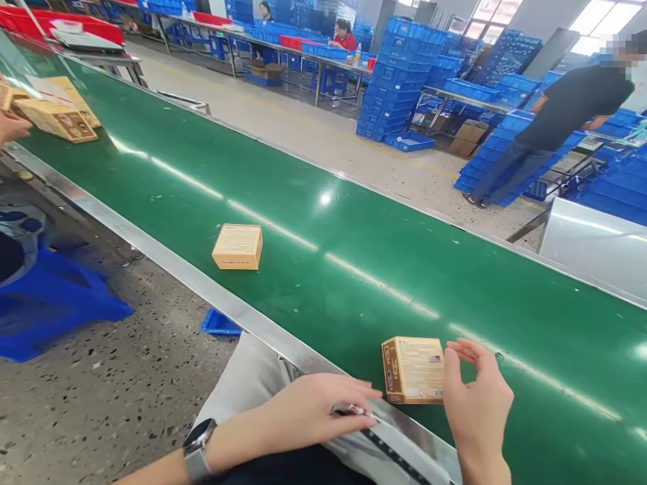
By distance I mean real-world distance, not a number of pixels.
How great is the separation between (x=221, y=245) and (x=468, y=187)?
7.947 feet

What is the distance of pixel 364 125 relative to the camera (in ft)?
9.360

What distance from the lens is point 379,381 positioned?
34.3 centimetres

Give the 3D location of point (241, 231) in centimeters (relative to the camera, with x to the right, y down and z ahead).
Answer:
(-16.3, -2.8, 48.5)

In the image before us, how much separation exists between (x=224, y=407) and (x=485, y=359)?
1.524ft

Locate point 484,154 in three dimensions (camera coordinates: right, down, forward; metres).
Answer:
(1.424, -1.028, 2.002)

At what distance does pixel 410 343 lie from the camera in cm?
33.1

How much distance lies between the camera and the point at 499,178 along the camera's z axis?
1.888 metres

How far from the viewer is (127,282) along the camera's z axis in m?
1.263

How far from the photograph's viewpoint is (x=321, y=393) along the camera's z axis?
229 millimetres

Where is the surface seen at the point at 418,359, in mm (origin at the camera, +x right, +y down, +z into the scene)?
(138, 223, 315)

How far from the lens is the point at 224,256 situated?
0.451m

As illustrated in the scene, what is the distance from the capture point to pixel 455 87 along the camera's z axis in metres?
2.533

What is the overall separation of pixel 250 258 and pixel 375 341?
1.000ft

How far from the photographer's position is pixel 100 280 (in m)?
1.219
